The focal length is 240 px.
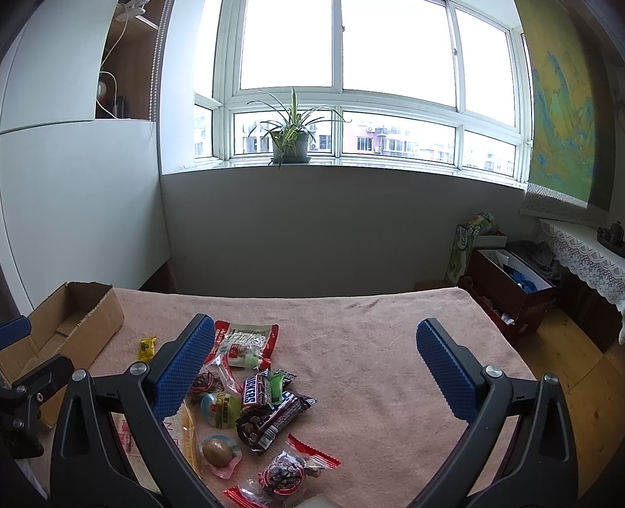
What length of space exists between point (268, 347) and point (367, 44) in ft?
5.756

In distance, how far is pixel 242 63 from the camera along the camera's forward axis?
115.7cm

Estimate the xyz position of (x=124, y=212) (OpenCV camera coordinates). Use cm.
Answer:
(-55.7, -12.0, 55.4)

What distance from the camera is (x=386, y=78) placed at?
1238 millimetres

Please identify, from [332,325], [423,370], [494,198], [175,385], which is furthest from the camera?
[494,198]

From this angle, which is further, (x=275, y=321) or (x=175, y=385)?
(x=275, y=321)

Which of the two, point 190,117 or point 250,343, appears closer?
point 250,343

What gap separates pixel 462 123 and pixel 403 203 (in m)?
1.172

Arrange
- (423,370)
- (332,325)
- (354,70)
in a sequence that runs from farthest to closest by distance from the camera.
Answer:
(354,70)
(332,325)
(423,370)

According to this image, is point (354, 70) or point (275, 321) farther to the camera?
point (354, 70)

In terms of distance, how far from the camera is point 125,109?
57.6 cm

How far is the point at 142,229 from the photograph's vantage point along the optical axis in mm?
660

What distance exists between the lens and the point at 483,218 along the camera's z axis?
0.729 m

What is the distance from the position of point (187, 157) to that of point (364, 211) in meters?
0.779

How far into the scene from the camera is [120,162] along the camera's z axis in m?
0.506

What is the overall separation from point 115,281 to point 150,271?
0.184 m

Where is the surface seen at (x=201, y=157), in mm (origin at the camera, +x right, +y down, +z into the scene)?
(-628, -539, 1200)

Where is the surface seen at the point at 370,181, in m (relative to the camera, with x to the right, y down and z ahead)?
(0.191, -0.235, 0.757)

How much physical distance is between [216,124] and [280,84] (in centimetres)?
47.4

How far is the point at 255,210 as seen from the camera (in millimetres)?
789

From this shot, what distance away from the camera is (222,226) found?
2.648ft

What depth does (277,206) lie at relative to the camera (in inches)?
30.88

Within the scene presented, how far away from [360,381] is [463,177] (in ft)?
2.704
